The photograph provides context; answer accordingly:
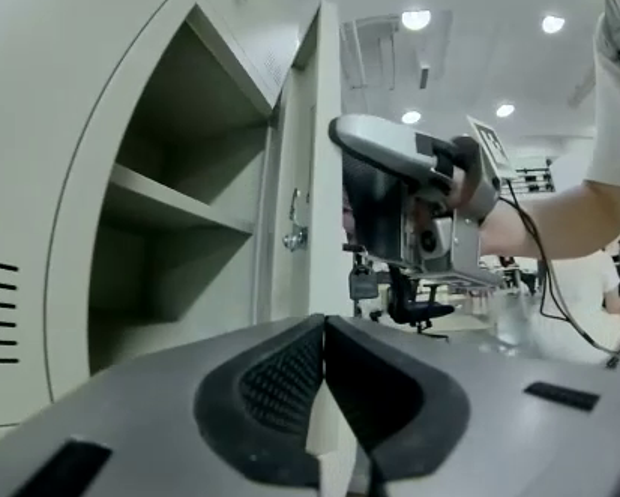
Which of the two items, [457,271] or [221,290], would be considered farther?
[221,290]

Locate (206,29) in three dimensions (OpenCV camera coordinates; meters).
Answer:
(-0.141, -0.277, 0.197)

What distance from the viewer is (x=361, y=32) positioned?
9.416 feet

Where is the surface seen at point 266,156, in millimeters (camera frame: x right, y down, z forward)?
(-86, -174, 408)

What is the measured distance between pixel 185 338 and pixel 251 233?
280mm

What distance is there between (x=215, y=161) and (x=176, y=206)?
260 millimetres

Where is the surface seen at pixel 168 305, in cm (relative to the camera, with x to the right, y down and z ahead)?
(-32.4, 14.0, 48.5)

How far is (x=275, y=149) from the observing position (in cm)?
40.0

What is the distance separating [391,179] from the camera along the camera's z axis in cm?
18.5

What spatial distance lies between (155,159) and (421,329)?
2.479 m

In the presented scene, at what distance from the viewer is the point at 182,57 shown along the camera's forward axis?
236 mm

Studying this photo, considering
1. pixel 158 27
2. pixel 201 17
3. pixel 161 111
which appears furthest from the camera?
pixel 161 111

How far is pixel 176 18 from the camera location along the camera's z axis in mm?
147

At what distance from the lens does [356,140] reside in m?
0.139

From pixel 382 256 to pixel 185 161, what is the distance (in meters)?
0.537

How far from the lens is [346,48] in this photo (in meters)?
3.055

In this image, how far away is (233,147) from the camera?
1.487 feet

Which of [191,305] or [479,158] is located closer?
[479,158]

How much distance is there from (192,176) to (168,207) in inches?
10.82

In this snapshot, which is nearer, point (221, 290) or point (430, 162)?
point (430, 162)

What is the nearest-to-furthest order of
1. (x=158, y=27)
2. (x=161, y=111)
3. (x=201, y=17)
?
(x=158, y=27) → (x=201, y=17) → (x=161, y=111)

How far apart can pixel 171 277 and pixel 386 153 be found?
0.524 meters

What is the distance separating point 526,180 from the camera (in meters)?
4.940
